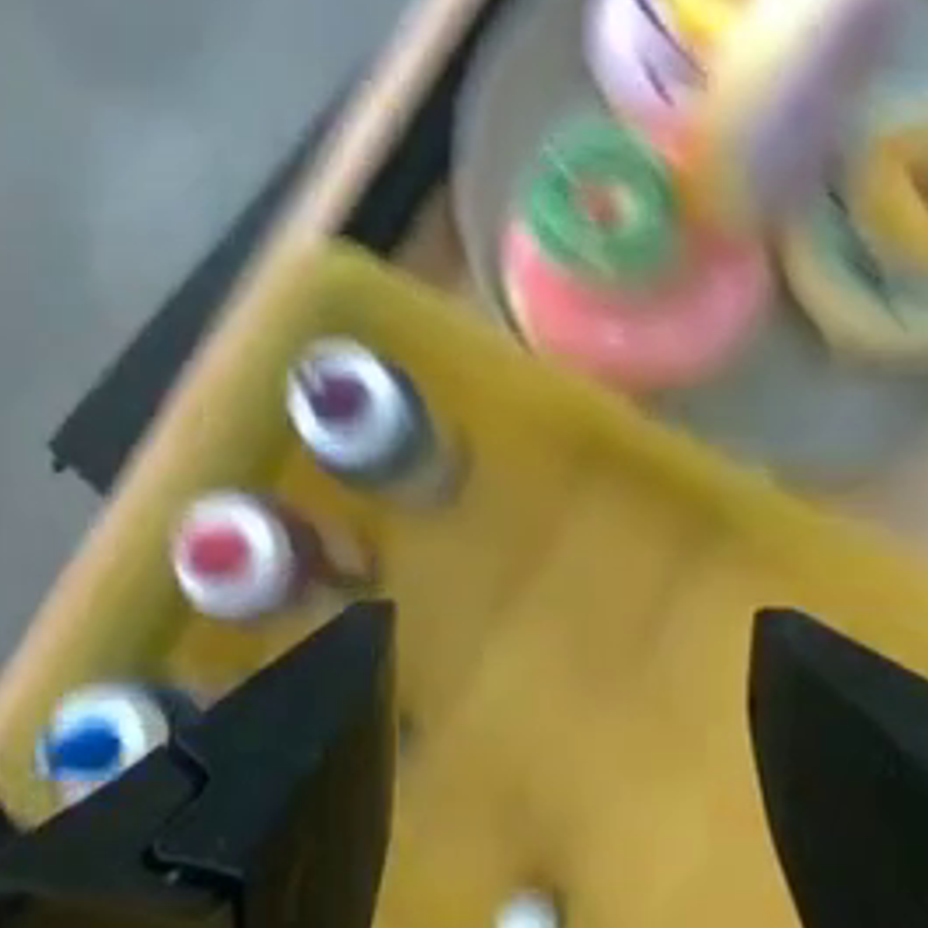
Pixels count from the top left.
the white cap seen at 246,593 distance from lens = 28.2 cm
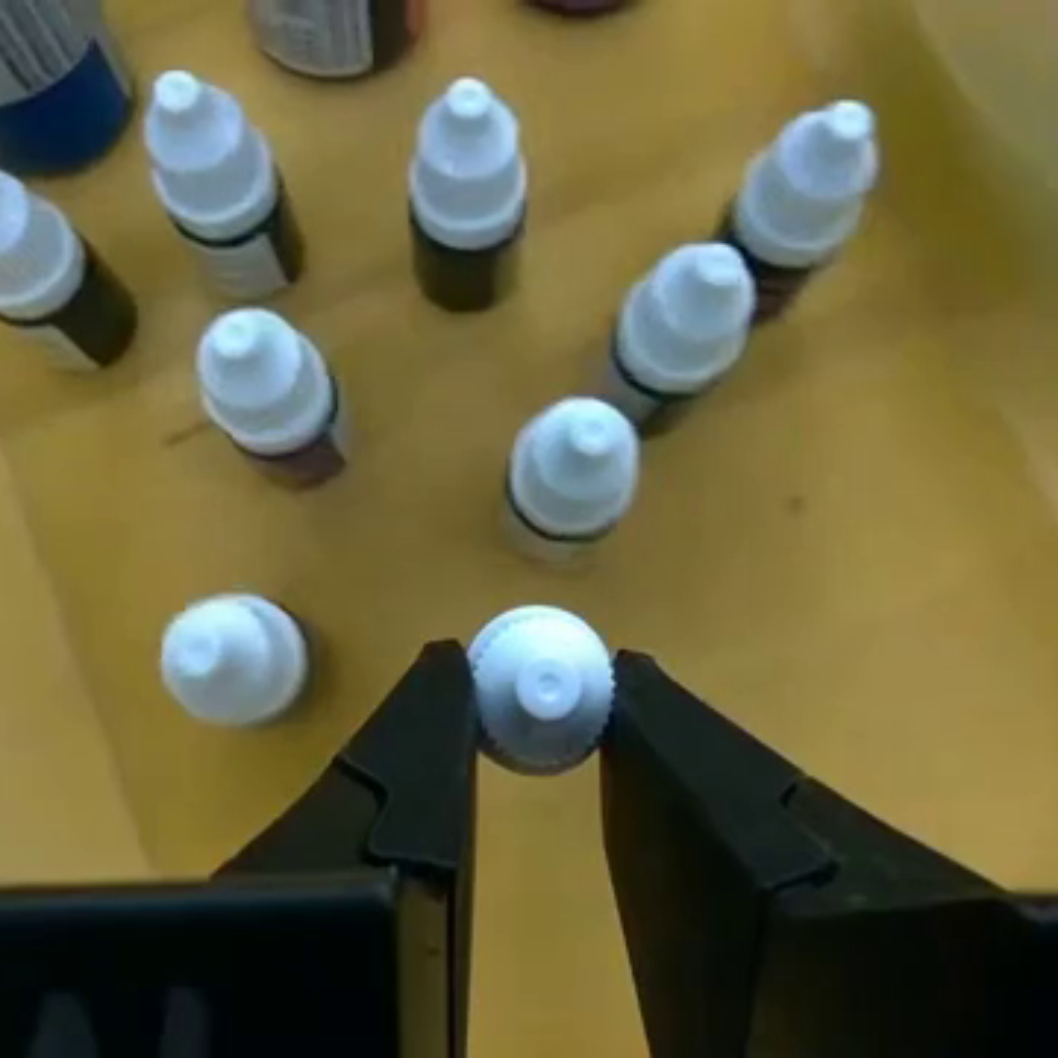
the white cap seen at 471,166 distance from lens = 13.1 cm
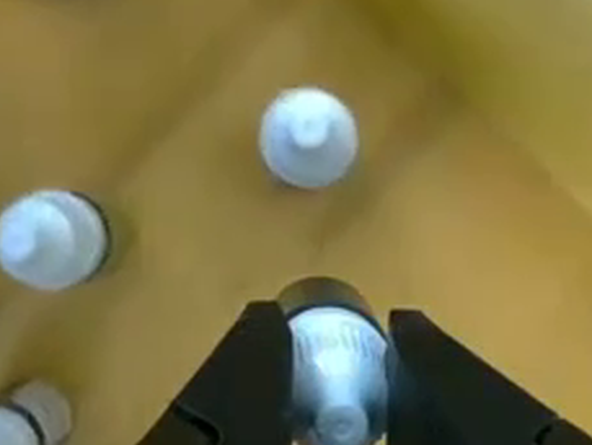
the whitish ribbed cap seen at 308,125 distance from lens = 13.6 cm
